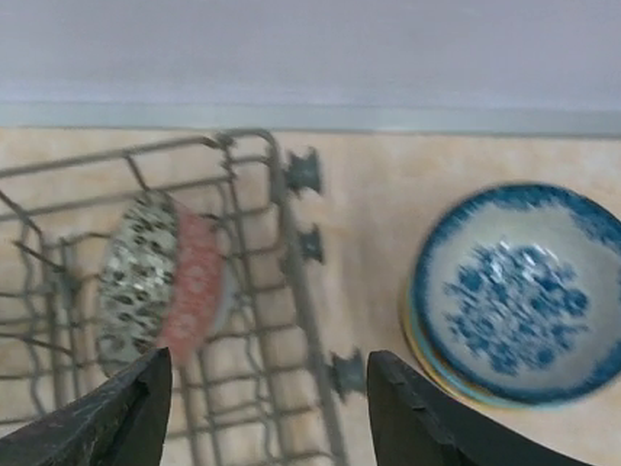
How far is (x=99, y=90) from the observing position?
44.9 cm

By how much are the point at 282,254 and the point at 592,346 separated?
205mm

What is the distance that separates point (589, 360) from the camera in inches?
11.85

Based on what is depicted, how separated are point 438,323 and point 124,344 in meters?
0.20

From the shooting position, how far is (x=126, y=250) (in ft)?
1.25

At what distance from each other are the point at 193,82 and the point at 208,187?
0.09m

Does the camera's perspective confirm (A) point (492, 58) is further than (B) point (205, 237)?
Yes

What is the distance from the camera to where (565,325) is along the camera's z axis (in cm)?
32.8

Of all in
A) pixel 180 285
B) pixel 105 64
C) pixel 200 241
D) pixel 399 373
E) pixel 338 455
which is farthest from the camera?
pixel 105 64

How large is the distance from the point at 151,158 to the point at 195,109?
5.6cm

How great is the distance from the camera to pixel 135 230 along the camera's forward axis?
1.223 feet

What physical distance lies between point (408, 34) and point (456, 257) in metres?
0.17

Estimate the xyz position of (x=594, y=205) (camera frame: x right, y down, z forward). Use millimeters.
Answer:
(150, -14, 309)

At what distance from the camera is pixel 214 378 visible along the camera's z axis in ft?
1.23

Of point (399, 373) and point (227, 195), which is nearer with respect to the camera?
point (399, 373)

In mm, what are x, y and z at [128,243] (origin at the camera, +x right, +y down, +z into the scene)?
(-122, 7, 377)

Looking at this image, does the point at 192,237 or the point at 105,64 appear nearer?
the point at 192,237

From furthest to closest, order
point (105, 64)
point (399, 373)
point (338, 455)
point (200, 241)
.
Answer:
point (105, 64)
point (338, 455)
point (200, 241)
point (399, 373)

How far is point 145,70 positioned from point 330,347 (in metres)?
0.25

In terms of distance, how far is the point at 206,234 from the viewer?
324 millimetres

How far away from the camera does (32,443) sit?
0.08m

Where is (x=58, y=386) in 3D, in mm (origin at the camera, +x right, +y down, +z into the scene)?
(-169, 103, 366)

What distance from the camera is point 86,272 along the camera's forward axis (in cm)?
39.4
